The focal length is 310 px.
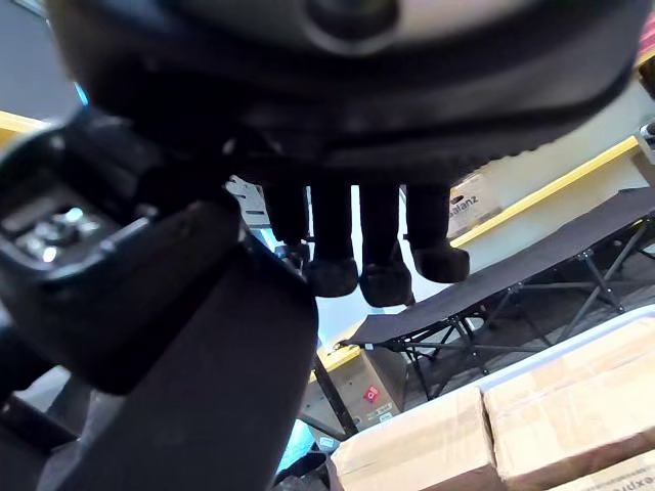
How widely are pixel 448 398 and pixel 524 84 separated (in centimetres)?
44.0

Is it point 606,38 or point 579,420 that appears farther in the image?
point 579,420

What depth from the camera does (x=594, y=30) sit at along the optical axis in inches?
1.66

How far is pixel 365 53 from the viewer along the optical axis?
0.147 feet

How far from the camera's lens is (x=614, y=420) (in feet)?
0.81

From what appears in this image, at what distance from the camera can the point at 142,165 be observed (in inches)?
2.17

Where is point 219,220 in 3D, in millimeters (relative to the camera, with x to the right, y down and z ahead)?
(-26, -6, 69)

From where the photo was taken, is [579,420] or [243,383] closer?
[243,383]

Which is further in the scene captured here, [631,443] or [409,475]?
[409,475]

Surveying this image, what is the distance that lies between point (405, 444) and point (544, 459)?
0.17 metres

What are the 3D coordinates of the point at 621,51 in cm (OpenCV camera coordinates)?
(4.3, -3.0, 4.5)

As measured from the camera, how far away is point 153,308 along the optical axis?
2.46 inches

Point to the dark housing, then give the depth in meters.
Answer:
(205,399), 0.072 meters

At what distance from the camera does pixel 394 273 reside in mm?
113

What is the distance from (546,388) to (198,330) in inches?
15.11

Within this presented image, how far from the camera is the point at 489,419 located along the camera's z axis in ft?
1.11

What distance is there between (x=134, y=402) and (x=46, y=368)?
1.9 cm

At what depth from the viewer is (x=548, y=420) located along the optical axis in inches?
11.34
